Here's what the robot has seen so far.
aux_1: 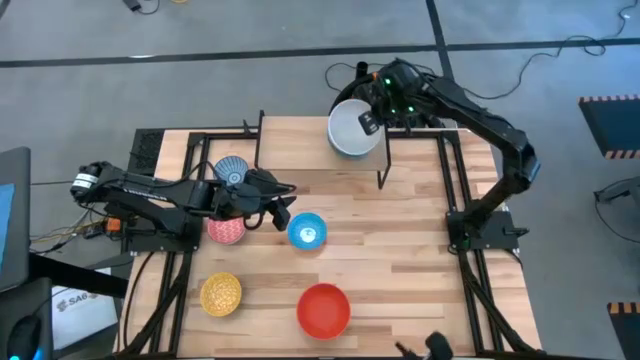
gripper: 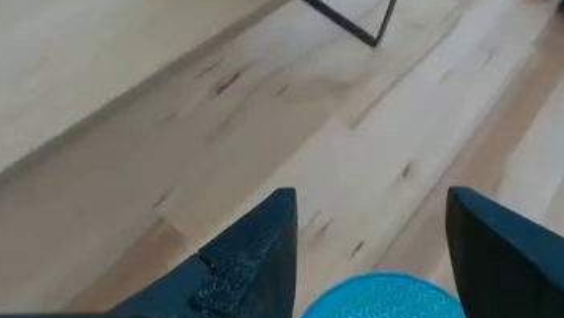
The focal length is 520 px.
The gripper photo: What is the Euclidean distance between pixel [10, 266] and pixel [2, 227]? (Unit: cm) They're about 2.7 cm apart.
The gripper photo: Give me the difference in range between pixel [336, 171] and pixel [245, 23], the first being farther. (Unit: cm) By about 13.4 cm.
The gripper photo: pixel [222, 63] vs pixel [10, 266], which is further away My answer is pixel [222, 63].
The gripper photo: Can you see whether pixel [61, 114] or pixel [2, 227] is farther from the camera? Pixel [2, 227], by depth.
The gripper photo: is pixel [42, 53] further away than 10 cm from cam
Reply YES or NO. YES
